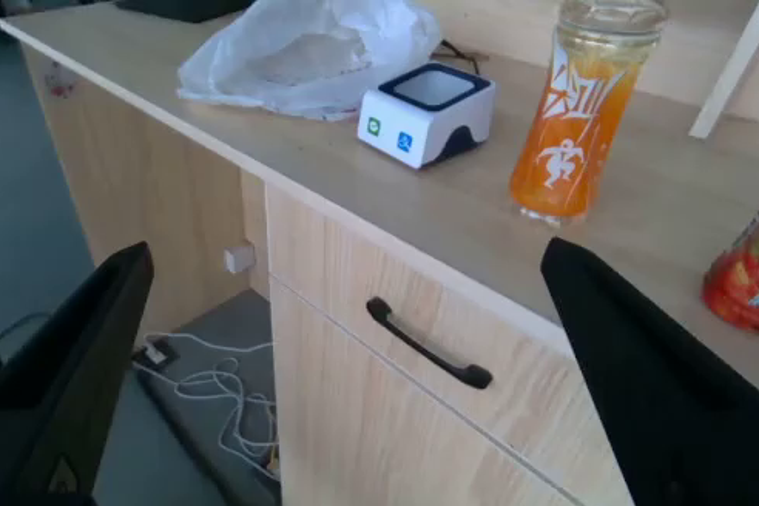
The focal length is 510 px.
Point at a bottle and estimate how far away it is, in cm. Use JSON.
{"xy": [605, 37], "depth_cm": 32.6}
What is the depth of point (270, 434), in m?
1.40
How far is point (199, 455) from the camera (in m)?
1.38
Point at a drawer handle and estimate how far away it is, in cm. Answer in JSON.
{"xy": [472, 375], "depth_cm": 41.1}
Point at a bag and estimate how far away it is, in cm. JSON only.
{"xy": [293, 62], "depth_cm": 77.0}
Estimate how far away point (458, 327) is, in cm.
41.3
